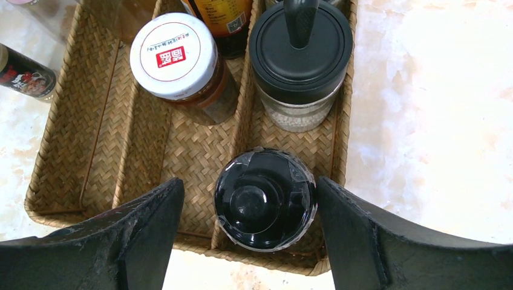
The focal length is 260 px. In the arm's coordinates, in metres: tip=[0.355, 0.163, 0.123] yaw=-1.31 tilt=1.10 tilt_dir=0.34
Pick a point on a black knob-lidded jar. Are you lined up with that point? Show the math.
Black knob-lidded jar: at (264, 199)
Where the gripper would land if lowered straight down: (249, 182)
Gap right in the picture ≈ 0.010 m
Gap up in the picture ≈ -0.010 m
Picture right, in the arm's axes = (cos(yaw), sin(yaw)) = (cos(-1.31), sin(-1.31)) = (0.258, -0.966)
Picture up, in the arm's axes = (-sin(yaw), cos(yaw)) = (0.966, 0.258)
Move = gap right * picture right + gap up * picture up = 0.010 * (0.258, -0.966) + (-0.010) * (0.966, 0.258) = (-0.007, -0.012) m
Goal = tip + move = (0.355, 0.163) + (-0.007, -0.012) = (0.348, 0.151) m
Distance to move = sqrt((-0.007)^2 + (-0.012)^2) = 0.014 m
Lined up (within 0.02 m)? 0.014 < 0.02, so yes
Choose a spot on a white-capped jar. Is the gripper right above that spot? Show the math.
White-capped jar: at (178, 66)
Where the gripper would land if lowered straight down: (249, 182)
Gap right in the picture ≈ -0.050 m
Gap up in the picture ≈ 0.079 m
Picture right, in the arm's axes = (cos(yaw), sin(yaw)) = (cos(-1.31), sin(-1.31)) = (0.258, -0.966)
Picture up, in the arm's axes = (-sin(yaw), cos(yaw)) = (0.966, 0.258)
Move = gap right * picture right + gap up * picture up = -0.050 * (0.258, -0.966) + 0.079 * (0.966, 0.258) = (0.063, 0.069) m
Goal = tip + move = (0.355, 0.163) + (0.063, 0.069) = (0.418, 0.232) m
Distance to move = sqrt(0.063^2 + 0.069^2) = 0.093 m
Lined up (within 0.02 m)? 0.093 >= 0.02, so no
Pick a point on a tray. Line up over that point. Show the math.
Tray: at (93, 180)
Where the gripper would land if lowered straight down: (249, 182)
Gap right in the picture ≈ -0.183 m
Gap up in the picture ≈ 0.012 m
Picture right, in the arm's axes = (cos(yaw), sin(yaw)) = (cos(-1.31), sin(-1.31)) = (0.258, -0.966)
Picture up, in the arm's axes = (-sin(yaw), cos(yaw)) = (0.966, 0.258)
Move = gap right * picture right + gap up * picture up = -0.183 * (0.258, -0.966) + 0.012 * (0.966, 0.258) = (-0.036, 0.180) m
Goal = tip + move = (0.355, 0.163) + (-0.036, 0.180) = (0.319, 0.343) m
Distance to move = sqrt((-0.036)^2 + 0.180^2) = 0.184 m
Lined up before the move (within 0.02 m)? 0.184 >= 0.02, so no
